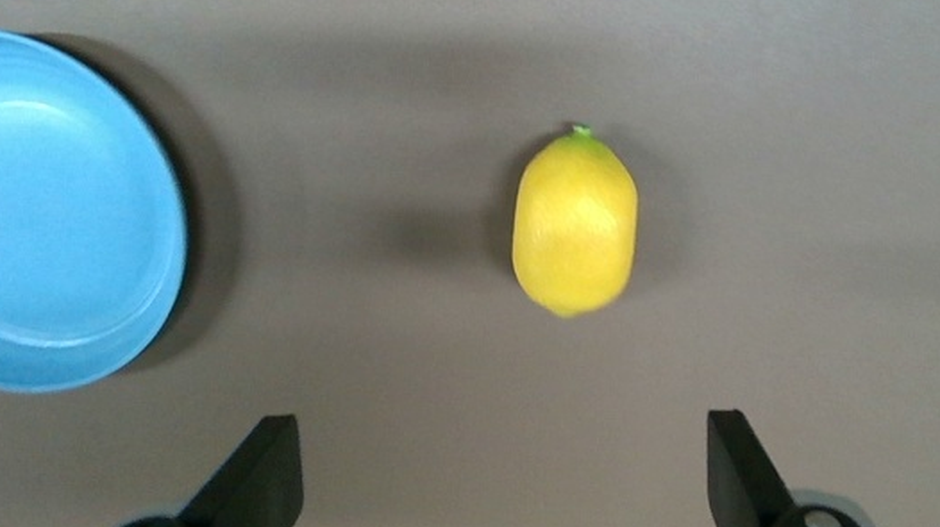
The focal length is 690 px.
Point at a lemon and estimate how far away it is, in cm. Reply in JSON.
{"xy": [576, 206], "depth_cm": 30.7}
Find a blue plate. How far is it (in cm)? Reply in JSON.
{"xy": [79, 209], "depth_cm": 37.1}
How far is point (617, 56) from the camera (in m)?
0.349
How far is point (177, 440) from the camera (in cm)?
41.0
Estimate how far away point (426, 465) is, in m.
0.404
